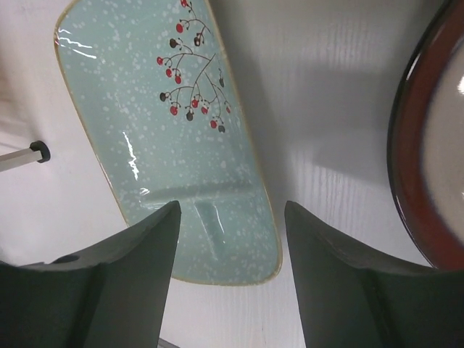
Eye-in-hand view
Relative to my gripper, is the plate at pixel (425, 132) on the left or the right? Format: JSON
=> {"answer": "right"}
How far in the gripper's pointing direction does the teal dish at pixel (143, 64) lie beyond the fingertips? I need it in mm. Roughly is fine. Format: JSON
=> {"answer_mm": 95}
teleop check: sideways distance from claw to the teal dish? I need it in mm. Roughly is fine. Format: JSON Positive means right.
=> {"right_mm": -58}
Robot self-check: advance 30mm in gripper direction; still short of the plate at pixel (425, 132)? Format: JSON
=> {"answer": false}
